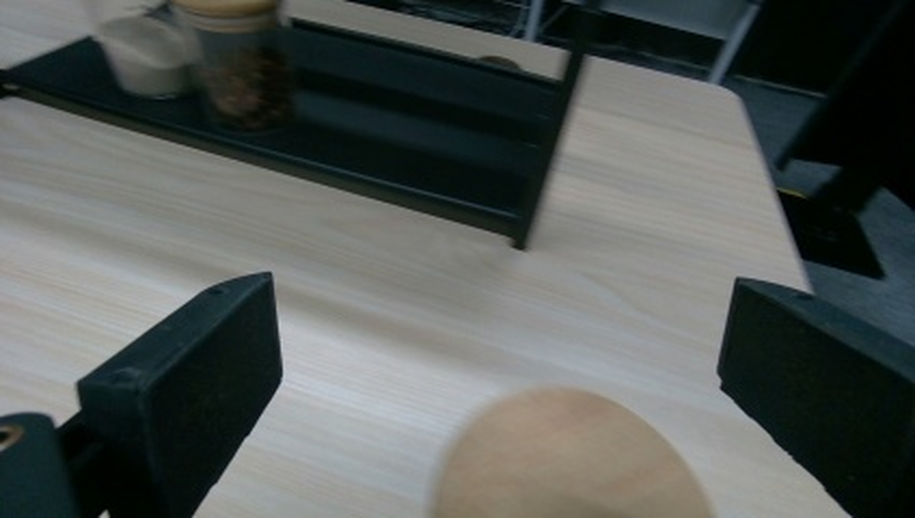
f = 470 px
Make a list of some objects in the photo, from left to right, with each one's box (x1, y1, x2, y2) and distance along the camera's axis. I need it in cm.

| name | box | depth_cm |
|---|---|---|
| black metal rack | [2, 9, 600, 248] | 34.3 |
| glass of white powder | [84, 0, 192, 99] | 31.6 |
| glass jar with lid | [175, 0, 293, 132] | 29.7 |

